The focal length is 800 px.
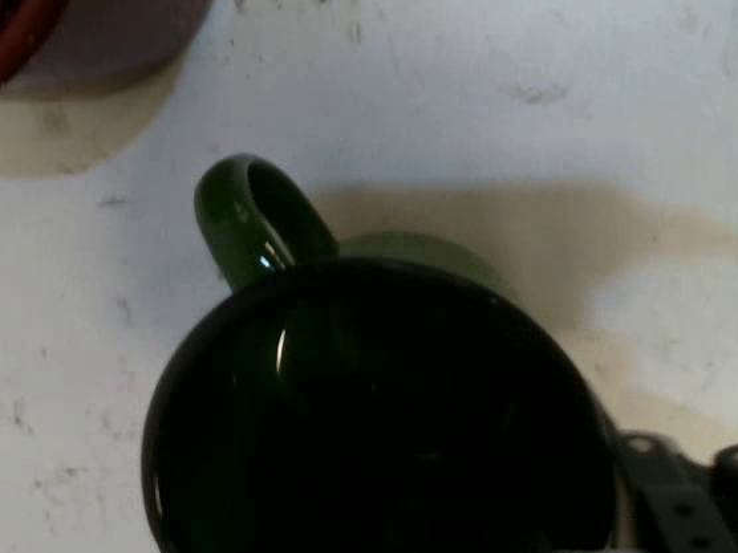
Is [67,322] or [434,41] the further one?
[67,322]

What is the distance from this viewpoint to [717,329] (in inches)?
8.54

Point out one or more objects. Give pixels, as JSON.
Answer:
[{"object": "green mug", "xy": [355, 419]}]

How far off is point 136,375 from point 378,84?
11.0 cm

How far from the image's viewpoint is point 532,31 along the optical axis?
20.5 centimetres

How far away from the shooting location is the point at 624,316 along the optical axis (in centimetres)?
21.9

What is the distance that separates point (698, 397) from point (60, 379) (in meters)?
0.183

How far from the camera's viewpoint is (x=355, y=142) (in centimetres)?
21.6

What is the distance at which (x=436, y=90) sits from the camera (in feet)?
0.690

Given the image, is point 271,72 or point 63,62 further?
point 271,72

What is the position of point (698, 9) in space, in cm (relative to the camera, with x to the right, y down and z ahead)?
(8.1, -6.6, 19.9)

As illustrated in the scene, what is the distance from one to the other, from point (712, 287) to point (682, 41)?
64 mm

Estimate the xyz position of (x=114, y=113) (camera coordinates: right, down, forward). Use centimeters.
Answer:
(-6.9, -4.4, 22.0)

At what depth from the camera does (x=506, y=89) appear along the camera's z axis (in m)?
0.208

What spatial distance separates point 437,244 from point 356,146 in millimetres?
34

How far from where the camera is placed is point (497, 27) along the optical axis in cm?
20.5

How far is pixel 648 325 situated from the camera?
21.8 cm
